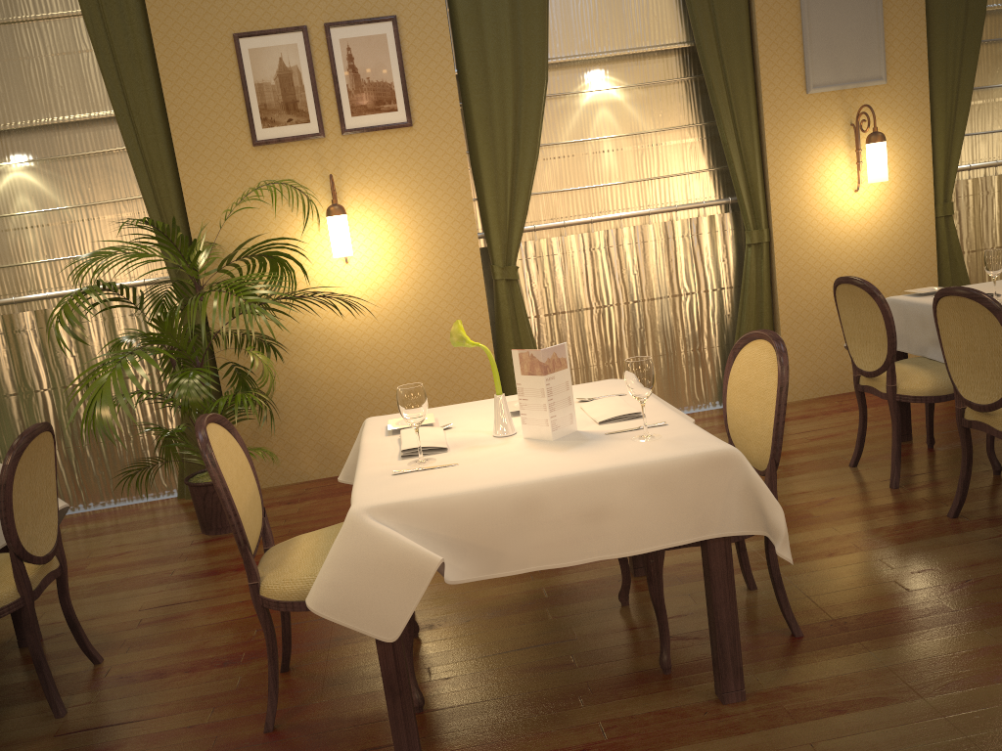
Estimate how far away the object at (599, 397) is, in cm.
302.1
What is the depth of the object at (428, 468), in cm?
243.7
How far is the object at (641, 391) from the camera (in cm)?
243.2
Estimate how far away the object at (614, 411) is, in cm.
280.2
